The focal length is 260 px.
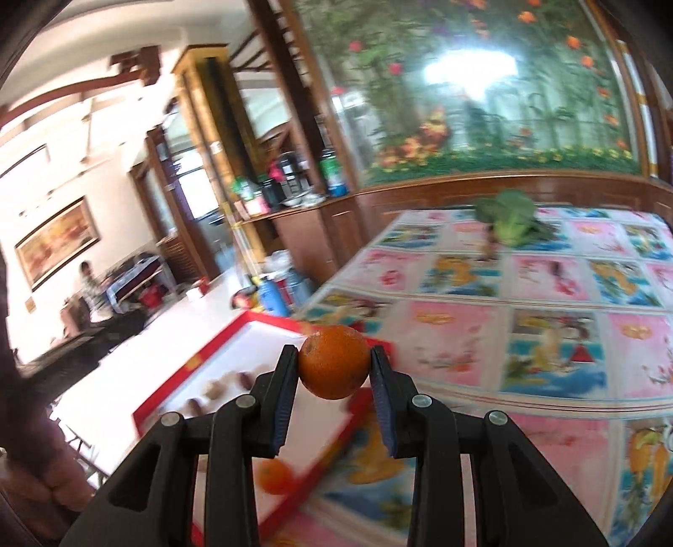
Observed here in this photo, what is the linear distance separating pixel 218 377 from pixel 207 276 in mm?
3401

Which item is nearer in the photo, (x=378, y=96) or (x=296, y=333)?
(x=296, y=333)

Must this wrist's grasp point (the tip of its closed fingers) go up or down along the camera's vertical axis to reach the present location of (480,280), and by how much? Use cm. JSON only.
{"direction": "up", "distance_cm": 4.3}

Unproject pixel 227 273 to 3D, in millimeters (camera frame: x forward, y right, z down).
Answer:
(3387, -1472, -152)

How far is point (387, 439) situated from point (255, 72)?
446.2cm

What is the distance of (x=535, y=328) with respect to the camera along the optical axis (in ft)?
0.717

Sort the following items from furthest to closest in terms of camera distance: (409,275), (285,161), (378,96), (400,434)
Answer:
1. (285,161)
2. (378,96)
3. (409,275)
4. (400,434)

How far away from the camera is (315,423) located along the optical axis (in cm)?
21.2

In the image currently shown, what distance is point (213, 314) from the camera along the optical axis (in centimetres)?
233.8

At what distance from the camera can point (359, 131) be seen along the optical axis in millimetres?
1271

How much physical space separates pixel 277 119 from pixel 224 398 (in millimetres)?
5829

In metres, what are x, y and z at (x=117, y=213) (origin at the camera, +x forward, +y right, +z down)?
(3.237, -3.799, -1.256)

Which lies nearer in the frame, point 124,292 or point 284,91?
point 284,91

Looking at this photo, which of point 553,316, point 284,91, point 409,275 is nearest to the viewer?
point 553,316

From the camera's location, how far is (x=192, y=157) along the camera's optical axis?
4.271 metres

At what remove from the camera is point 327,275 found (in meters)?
1.702

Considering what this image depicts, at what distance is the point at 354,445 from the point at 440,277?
27.8 centimetres

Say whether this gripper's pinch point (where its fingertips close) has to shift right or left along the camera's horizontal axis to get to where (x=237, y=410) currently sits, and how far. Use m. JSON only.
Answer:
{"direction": "left", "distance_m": 0.031}

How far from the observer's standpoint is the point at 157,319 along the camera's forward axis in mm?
2805

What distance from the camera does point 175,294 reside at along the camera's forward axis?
10.263ft

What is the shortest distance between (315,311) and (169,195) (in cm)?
344.4

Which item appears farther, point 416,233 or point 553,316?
point 416,233

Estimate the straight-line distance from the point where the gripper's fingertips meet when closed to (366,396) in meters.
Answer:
0.098

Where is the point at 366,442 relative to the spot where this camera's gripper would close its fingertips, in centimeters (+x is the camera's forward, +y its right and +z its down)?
(6.0, 2.7, 9.7)

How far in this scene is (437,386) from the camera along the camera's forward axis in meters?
0.217

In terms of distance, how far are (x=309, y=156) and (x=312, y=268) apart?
2.415 ft

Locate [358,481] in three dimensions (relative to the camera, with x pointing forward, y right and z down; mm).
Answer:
(158, 19, 153)
